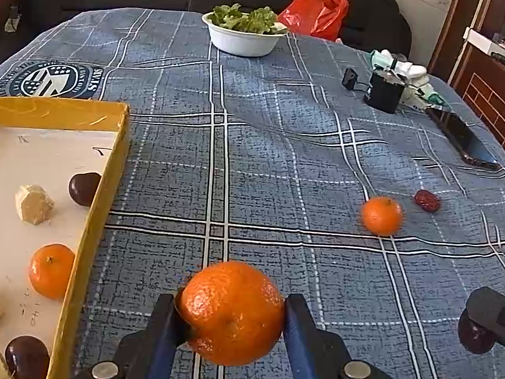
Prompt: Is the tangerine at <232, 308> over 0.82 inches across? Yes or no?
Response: yes

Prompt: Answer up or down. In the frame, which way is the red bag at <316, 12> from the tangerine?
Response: up

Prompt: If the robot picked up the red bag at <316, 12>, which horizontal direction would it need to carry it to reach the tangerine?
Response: left

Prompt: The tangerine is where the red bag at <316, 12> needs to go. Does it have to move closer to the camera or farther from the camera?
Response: closer

